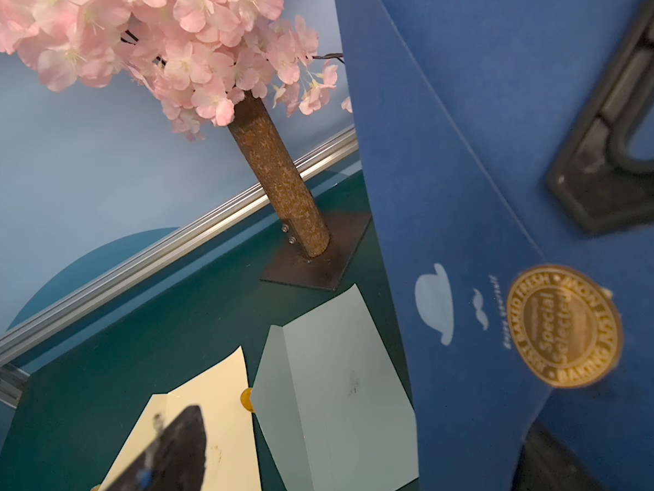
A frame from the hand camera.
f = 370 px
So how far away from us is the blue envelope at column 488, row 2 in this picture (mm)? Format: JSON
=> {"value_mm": 89}
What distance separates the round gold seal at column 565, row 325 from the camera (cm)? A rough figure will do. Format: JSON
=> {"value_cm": 7}
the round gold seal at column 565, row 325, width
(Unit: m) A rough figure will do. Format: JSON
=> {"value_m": 0.02}
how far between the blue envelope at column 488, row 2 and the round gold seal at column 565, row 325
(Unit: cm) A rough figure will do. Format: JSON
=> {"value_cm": 7}
